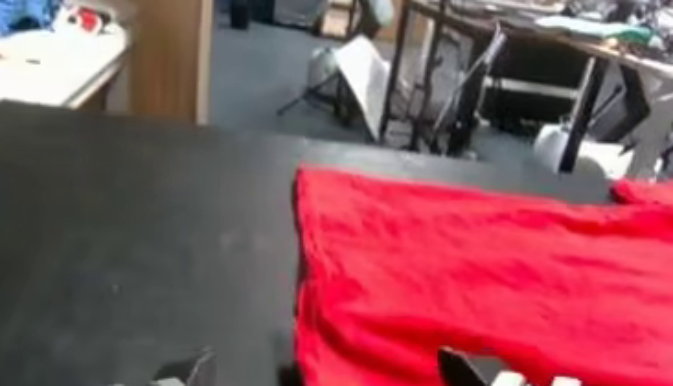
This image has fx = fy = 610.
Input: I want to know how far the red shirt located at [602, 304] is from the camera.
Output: About 404mm from the camera.
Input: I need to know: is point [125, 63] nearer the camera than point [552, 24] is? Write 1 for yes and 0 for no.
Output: 1
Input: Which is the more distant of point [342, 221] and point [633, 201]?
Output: Point [633, 201] is further away.
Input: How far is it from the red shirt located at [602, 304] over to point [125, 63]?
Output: approx 932mm
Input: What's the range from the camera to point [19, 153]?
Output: Approximately 473mm.
